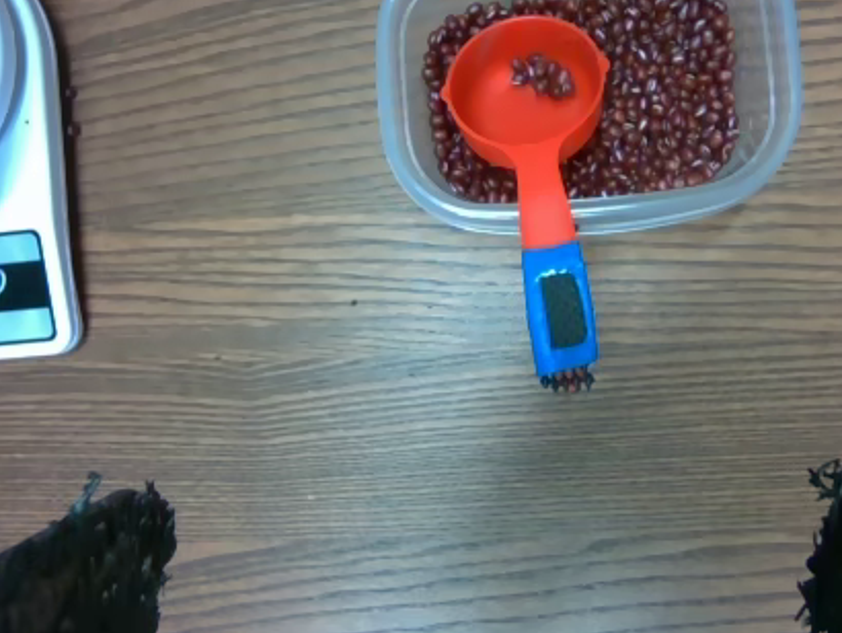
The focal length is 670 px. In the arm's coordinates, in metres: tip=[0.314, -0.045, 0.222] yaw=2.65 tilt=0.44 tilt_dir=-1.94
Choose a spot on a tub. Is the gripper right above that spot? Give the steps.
Tub: pixel (767, 40)
Where the gripper would land: (530, 358)
Error right in the image ≈ 0.091 m
Error up in the image ≈ 0.129 m
Image right, in the arm's axes = (cos(yaw), sin(yaw)) = (cos(2.65), sin(2.65)) = (-0.882, 0.472)
Image up, in the arm's axes = (-sin(yaw), cos(yaw)) = (-0.472, -0.882)
Move = error right × image right + error up × image up = 0.091 × (-0.882, 0.472) + 0.129 × (-0.472, -0.882) = (-0.141, -0.071) m
New position = tip + move = (0.314, -0.045) + (-0.141, -0.071) = (0.173, -0.116) m
Length of the move = √((-0.141)² + (-0.071)²) = 0.158 m
Lined up (within 0.02 m)? 0.158 ≥ 0.02, so no
